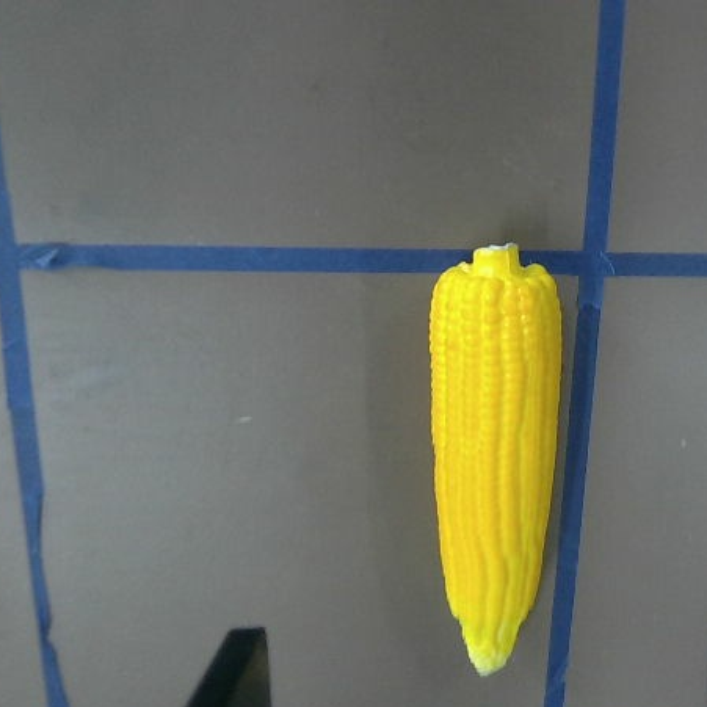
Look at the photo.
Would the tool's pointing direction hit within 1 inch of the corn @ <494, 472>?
Yes
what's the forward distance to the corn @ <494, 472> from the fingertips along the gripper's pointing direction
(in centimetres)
11.4 centimetres
